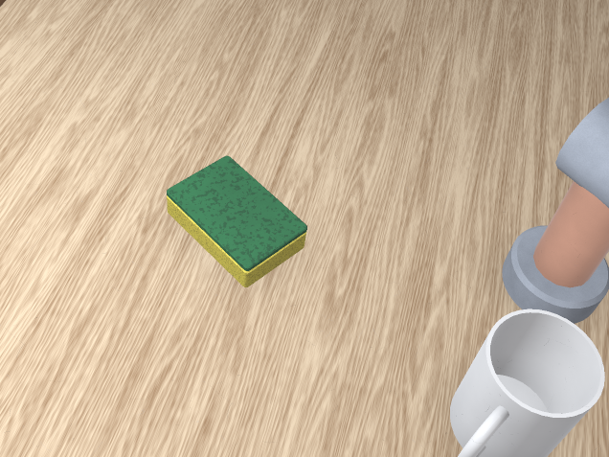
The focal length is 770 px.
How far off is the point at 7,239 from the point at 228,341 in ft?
0.703

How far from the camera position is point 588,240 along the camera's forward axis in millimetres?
611

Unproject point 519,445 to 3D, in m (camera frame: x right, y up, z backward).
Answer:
(0.154, -0.155, -0.548)

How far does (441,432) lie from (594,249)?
0.631 ft

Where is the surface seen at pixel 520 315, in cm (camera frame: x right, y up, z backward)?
(15.9, -6.4, -56.1)

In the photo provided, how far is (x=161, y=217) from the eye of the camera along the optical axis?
0.706 meters

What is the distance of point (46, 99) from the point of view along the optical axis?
78.3cm

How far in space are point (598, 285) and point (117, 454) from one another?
0.423 m

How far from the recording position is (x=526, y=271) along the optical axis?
0.667 m

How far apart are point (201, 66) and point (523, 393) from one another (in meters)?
0.476

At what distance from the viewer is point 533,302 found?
664mm

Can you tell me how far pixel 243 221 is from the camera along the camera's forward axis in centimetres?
67.3

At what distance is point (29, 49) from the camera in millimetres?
826

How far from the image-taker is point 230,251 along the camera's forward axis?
2.138 ft

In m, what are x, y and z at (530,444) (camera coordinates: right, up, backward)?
(0.162, -0.154, -0.544)

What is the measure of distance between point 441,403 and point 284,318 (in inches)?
5.81

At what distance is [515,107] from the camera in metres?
0.854
